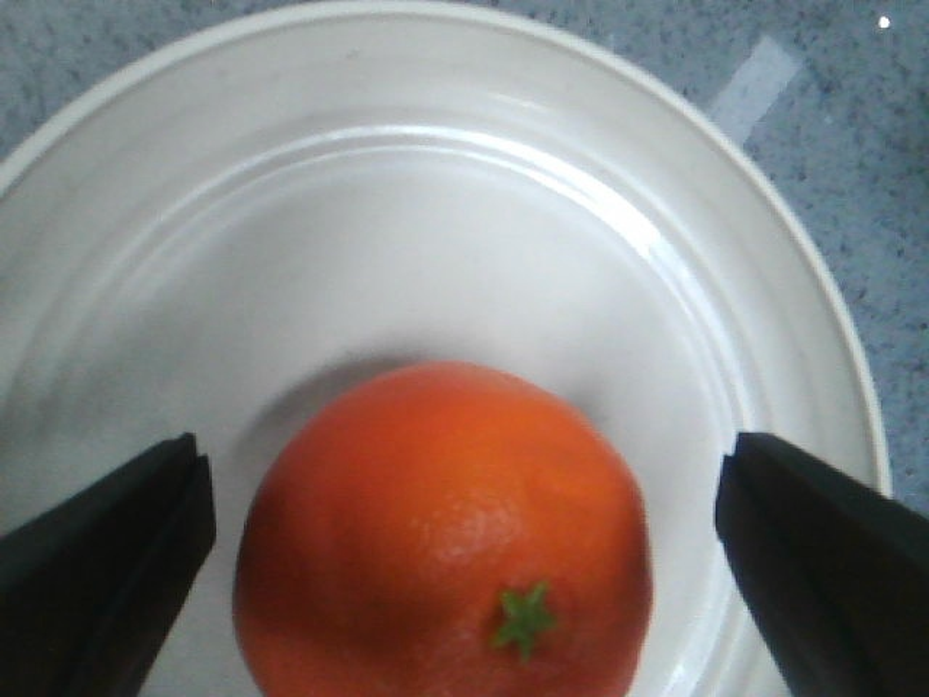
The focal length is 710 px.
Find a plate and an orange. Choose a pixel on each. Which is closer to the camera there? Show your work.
Plate: pixel (436, 217), depth ≈ 16.5 cm
Orange: pixel (443, 532), depth ≈ 9.7 cm
Compare the depths: 9.7 < 16.5
Closer to the camera: orange
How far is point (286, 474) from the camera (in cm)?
11.4
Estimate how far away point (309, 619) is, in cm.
9.8
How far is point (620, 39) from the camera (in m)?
0.20
